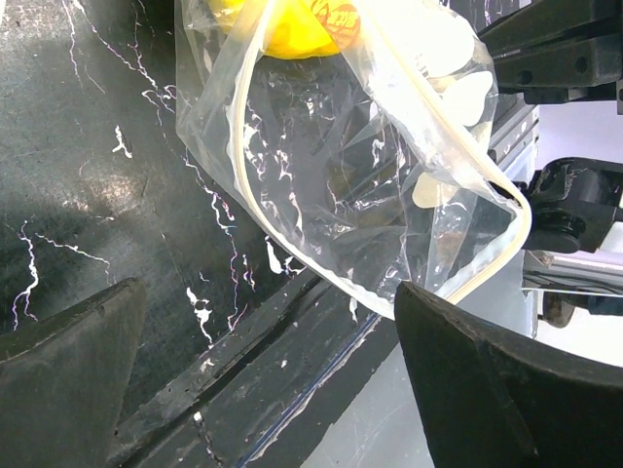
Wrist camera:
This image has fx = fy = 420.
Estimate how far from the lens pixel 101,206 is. 19.1 centimetres.
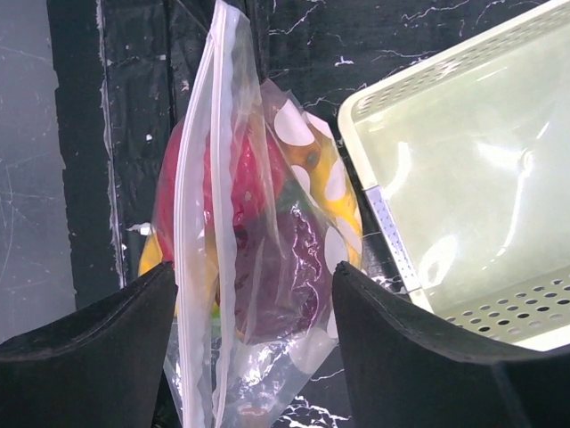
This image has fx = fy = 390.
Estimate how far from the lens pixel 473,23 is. 34.1 centimetres.
